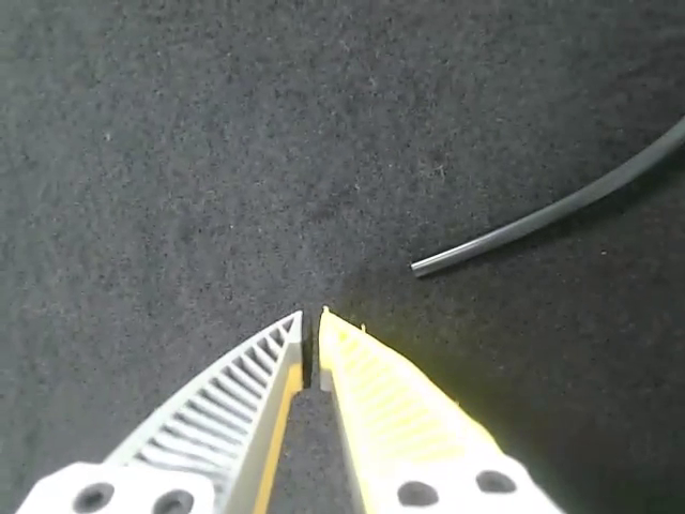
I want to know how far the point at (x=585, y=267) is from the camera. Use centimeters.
It's about 12.7 cm away.
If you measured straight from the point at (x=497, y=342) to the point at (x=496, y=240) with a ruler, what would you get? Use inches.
Straight line: 1.1 in.
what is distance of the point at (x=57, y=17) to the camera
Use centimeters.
About 17.3 cm.
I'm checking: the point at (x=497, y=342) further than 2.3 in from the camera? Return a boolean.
True
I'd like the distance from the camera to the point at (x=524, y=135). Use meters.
The point at (x=524, y=135) sits about 0.133 m away.
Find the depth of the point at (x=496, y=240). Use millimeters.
132 mm or so.
